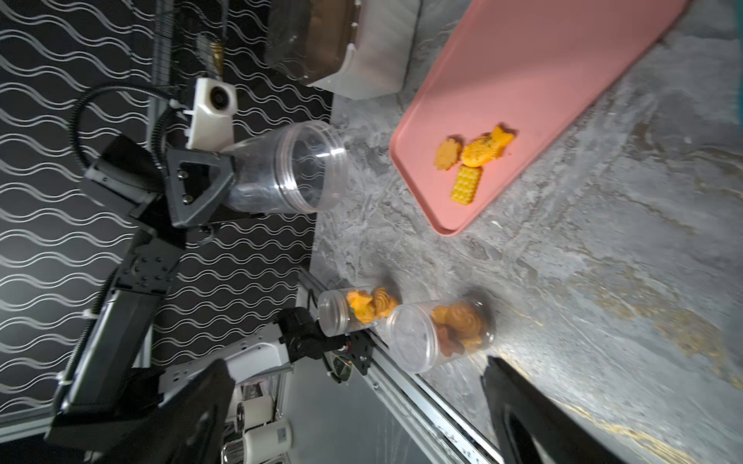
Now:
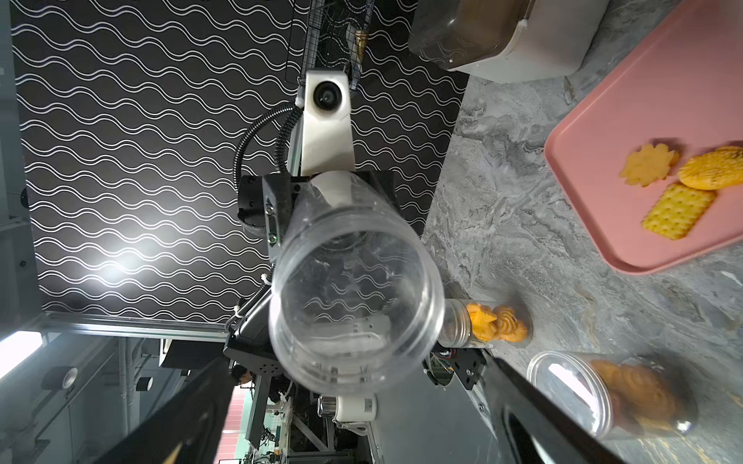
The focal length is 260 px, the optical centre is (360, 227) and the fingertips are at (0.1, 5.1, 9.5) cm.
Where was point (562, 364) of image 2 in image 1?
[406, 313]
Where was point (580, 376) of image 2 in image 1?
[419, 320]
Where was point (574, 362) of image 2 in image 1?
[415, 310]
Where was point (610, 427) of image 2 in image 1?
[439, 353]
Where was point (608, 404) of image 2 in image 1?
[435, 335]
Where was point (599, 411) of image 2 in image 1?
[429, 343]
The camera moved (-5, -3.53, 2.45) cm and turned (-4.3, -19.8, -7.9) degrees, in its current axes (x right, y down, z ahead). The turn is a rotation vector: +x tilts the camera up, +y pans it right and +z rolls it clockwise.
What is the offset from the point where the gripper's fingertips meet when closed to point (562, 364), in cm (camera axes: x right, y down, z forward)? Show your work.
In image 1: (406, 313)
Lens distortion: small
Without the rotation = (406, 313) rotated by (4.3, 19.8, 7.9) degrees = (493, 313)
Shift in x = 493 - 562 = -69 px
Pixels from centre = 493 - 360 = 133 px
Depth = (focal length * move right - pixels from centre * move ahead) / shift = (260 * (-5) - 133 * 2.45) / (-69) = (-1300 - 325.85) / (-69) = -1625.85 / (-69) = 23.6 cm
Right of the camera ≈ 18.5 cm
Down from the camera ≈ 11.6 cm
Offset = (right, down, depth) - fingertips = (18.5, 11.6, 23.6) - (0.1, 5.1, 9.5) = (18.4, 6.5, 14.1) cm
Would closing now pinch that exact spot? no
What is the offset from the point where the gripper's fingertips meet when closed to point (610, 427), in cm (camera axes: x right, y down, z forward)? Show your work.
In image 1: (439, 353)
Lens distortion: small
Without the rotation = (439, 353) rotated by (4.3, 19.8, 7.9) degrees = (527, 366)
Shift in x = 527 - 610 = -83 px
Pixels from centre = 527 - 360 = 167 px
Depth = (focal length * move right - pixels from centre * move ahead) / shift = (260 * (-5) - 167 * 2.45) / (-83) = (-1300 - 409.15) / (-83) = -1709.15 / (-83) = 20.6 cm
Right of the camera ≈ 19.9 cm
Down from the camera ≈ 14.8 cm
Offset = (right, down, depth) - fingertips = (19.9, 14.8, 20.6) - (0.1, 5.1, 9.5) = (19.8, 9.7, 11.1) cm
Would closing now pinch that exact spot? no
